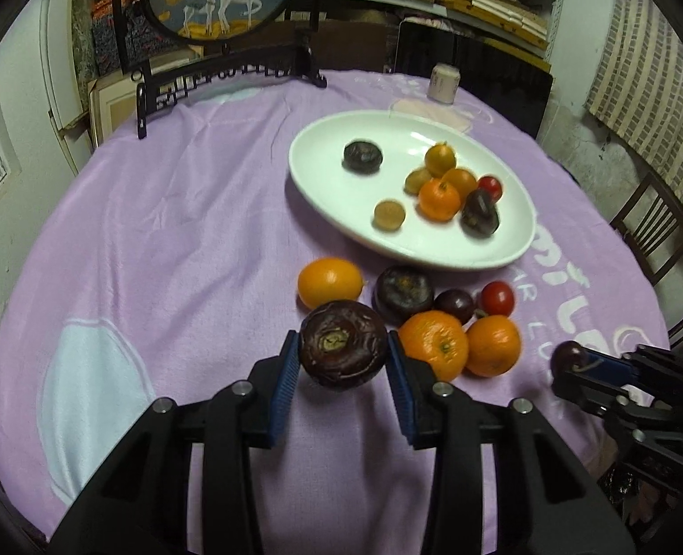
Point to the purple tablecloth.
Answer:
(186,234)

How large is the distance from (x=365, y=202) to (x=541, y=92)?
5.420ft

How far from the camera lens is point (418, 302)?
0.17m

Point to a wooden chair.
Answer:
[648,234]

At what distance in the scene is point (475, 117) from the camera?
0.45 metres

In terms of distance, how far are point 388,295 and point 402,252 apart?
0.03 meters

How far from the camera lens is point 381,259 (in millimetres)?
206

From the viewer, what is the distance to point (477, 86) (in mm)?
1463

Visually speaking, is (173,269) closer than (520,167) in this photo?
Yes

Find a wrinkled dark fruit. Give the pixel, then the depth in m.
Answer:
(342, 343), 0.110 m

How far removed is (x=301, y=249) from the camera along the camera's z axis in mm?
206

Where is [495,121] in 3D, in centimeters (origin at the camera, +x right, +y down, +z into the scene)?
(34.1, -34.1, 45.9)

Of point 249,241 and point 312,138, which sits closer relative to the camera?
point 249,241

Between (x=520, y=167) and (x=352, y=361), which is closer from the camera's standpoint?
(x=352, y=361)

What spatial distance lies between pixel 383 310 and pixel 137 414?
17.2 cm

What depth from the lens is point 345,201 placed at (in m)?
0.23

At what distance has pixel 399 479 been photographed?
0.384ft

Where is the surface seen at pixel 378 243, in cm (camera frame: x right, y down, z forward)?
(2.3, -2.2, 17.2)

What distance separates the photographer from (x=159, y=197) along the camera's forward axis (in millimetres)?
230

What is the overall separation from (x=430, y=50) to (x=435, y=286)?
314.0cm
